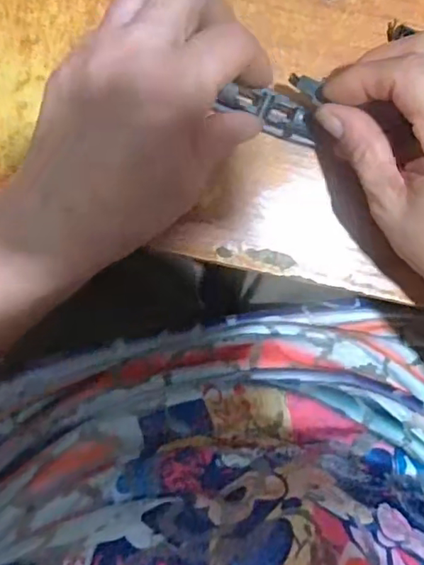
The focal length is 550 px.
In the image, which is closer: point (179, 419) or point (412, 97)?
point (412, 97)

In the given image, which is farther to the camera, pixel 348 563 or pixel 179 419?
pixel 179 419

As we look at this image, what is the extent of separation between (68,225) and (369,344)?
0.241 m

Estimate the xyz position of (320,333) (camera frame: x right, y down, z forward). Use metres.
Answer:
(0.076, 0.034, 0.389)

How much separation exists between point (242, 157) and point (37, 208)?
0.115 meters

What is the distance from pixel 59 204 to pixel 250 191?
113 mm

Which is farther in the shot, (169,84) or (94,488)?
(94,488)

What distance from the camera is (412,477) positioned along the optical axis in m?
0.299

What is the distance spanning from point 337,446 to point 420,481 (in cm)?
4.5

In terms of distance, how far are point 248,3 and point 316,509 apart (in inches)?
9.89

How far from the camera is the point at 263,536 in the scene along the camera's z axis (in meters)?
0.220

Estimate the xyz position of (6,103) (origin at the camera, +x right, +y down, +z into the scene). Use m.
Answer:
(-0.110, -0.097, 0.300)

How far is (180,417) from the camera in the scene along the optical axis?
33.7 cm

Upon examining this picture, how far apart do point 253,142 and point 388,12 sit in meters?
0.109

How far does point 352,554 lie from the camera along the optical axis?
213mm

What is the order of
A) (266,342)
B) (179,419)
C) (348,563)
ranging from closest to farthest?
1. (348,563)
2. (179,419)
3. (266,342)

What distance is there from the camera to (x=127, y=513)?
0.795 feet

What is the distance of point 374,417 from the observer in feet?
1.135

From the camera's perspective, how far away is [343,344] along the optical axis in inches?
15.25

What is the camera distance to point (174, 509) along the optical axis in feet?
0.785

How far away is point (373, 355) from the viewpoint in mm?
387

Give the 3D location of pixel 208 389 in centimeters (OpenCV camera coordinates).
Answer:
(-0.1, 6.0, 33.8)

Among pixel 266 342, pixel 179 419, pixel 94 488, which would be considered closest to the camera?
pixel 94 488
